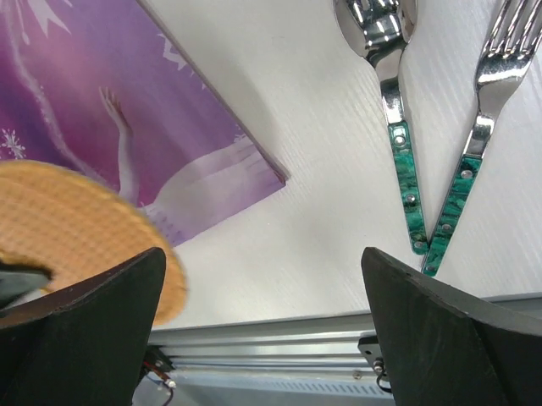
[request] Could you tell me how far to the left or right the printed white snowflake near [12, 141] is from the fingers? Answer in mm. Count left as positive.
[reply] 303
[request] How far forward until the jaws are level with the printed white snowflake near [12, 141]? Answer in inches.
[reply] 9.0
